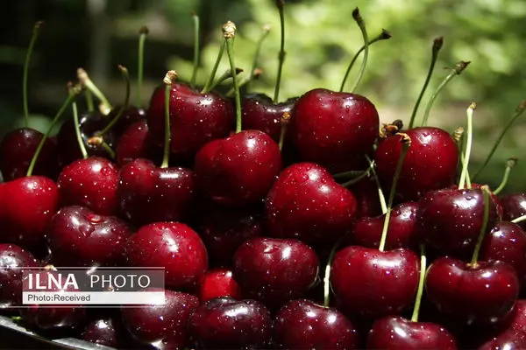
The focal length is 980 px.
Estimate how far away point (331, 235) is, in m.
0.291
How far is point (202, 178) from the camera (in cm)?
29.6
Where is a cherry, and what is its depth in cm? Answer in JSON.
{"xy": [472, 289], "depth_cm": 26.3}
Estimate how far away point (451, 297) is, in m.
0.265
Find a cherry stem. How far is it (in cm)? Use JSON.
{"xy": [394, 187], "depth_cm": 28.4}
